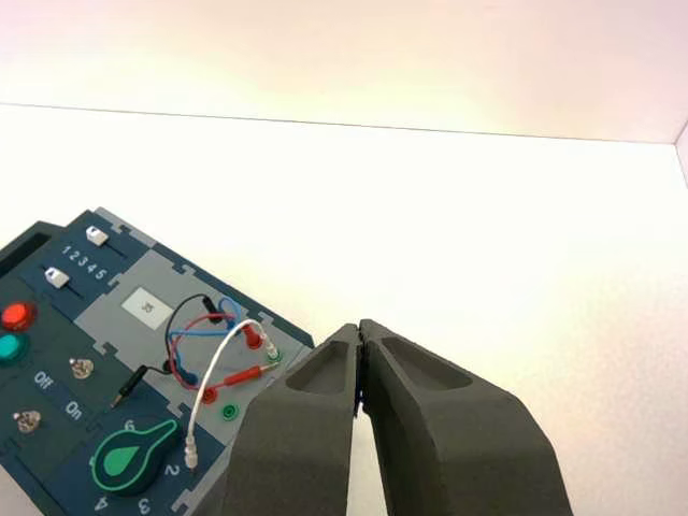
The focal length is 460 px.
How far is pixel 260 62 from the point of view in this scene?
62.6 centimetres

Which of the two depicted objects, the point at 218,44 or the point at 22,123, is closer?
the point at 218,44

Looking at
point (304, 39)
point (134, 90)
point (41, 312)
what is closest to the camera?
point (41, 312)

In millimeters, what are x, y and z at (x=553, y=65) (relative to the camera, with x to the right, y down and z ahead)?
(251, -232, 550)

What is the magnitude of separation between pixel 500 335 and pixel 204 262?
0.347 m

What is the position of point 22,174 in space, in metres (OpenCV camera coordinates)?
(-0.494, -0.128, 0.684)

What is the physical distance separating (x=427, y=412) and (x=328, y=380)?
0.023m

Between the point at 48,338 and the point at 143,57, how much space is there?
0.441 m

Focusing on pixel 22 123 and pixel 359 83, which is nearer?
pixel 359 83

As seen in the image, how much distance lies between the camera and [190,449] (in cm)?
32.6

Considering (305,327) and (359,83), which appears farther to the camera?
(359,83)

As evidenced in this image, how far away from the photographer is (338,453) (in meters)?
0.071

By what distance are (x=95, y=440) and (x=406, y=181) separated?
0.449 meters

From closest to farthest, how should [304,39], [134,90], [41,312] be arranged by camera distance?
[41,312] < [304,39] < [134,90]

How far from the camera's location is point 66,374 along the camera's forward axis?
390 millimetres

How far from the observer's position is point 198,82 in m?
0.674

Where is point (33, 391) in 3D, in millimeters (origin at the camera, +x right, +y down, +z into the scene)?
(-266, 115, 383)

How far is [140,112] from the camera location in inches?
29.42

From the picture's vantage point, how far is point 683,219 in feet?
1.746

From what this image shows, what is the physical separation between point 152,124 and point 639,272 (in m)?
0.709

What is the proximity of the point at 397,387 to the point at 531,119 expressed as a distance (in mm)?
609

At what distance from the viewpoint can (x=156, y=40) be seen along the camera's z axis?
63.0 centimetres

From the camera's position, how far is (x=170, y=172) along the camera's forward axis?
25.84 inches
